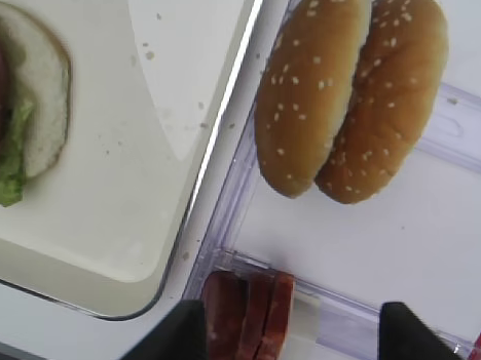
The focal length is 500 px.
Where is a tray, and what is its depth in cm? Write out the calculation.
Pixel: (442, 242)
Edges: (355, 357), (462, 59)
Size in pixels = sqrt((462 - 355)^2 + (357 - 59)^2) = 317 px
Actual size ≈ 17.7 cm
Depth = focal length * actual size / size in pixels = 500 * 17.7 / 317 = 27.9 cm
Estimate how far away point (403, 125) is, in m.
0.175
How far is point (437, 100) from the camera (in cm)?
25.2
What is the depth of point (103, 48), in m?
0.251
